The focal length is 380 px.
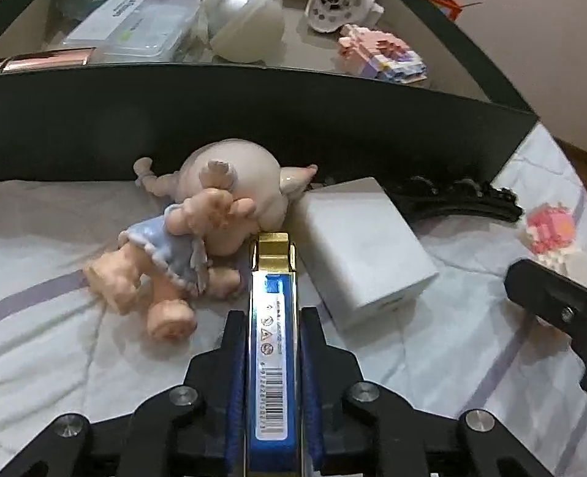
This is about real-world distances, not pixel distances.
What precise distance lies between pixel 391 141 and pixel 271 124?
0.173 ft

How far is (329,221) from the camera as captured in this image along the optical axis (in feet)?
0.44

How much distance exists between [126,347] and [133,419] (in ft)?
0.16

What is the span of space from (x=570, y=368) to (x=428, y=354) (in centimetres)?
8.7

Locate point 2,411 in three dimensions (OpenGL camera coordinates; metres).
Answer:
(-0.091, -0.057, -0.084)

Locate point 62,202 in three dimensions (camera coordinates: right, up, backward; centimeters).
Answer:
(-9.4, 1.4, -13.3)

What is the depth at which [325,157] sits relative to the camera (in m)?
0.15

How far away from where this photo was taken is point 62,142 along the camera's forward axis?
0.402 ft

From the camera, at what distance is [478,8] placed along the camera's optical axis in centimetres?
120.6

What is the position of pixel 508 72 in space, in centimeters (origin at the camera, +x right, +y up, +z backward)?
(103.1, 76.3, -144.7)

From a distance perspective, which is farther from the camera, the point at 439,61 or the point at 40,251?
the point at 439,61

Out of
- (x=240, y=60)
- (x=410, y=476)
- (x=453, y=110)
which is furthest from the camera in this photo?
(x=240, y=60)

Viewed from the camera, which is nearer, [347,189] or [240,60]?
[347,189]

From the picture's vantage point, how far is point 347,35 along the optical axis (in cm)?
22.8

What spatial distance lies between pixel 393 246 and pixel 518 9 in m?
1.70

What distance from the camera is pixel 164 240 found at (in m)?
0.11

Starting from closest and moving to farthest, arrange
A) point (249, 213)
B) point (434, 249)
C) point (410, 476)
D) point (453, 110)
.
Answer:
point (410, 476), point (249, 213), point (453, 110), point (434, 249)

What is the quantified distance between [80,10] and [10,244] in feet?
0.61

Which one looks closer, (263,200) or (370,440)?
(370,440)

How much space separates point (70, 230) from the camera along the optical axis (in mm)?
127

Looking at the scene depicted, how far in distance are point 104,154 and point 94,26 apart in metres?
0.09

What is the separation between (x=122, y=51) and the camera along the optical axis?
152mm

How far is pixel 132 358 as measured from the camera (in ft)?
0.36
